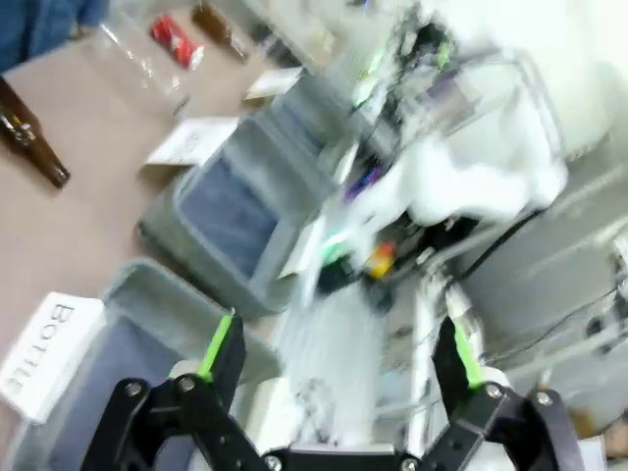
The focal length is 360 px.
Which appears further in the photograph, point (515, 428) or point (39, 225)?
point (39, 225)

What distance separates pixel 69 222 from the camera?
413 mm

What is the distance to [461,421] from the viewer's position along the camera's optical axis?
8.0 cm

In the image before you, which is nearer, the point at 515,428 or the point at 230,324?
the point at 515,428

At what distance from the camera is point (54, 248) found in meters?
0.375

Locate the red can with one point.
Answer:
[174,41]

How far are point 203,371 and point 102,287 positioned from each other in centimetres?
37.8

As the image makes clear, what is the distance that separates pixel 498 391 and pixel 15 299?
1.411 ft

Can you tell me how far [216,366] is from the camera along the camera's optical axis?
0.111 meters

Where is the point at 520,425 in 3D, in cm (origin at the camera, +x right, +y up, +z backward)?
(6.5, -5.5, -8.4)

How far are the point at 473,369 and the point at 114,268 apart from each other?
45.8 cm

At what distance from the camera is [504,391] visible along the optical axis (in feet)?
0.300

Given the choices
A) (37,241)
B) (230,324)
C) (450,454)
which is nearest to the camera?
(450,454)

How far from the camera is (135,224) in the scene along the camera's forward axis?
51.2 cm

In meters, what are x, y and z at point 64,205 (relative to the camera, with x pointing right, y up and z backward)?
(-0.339, 0.053, -0.418)

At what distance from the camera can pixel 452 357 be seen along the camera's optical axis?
118 mm

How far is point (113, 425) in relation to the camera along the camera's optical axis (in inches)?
3.01

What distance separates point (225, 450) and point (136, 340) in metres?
0.375
